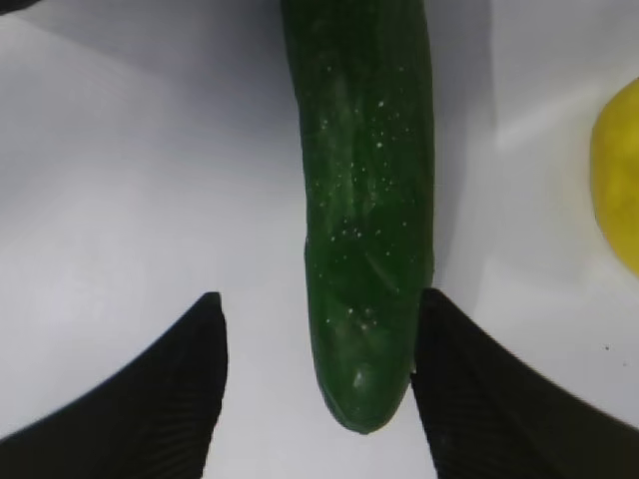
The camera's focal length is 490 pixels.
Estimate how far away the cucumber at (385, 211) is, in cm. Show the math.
Actual size ~ 4.0 cm
Opposite edges: (307, 218), (433, 207)
Size in the image = sqrt((433 - 307)**2 + (218 - 207)**2) = 126 px
Depth = focal length * actual size / size in the image = 490 * 4.0 / 126 = 15.6 cm
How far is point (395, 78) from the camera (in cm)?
14.0
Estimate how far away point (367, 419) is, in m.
0.159
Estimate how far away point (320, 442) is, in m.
0.198
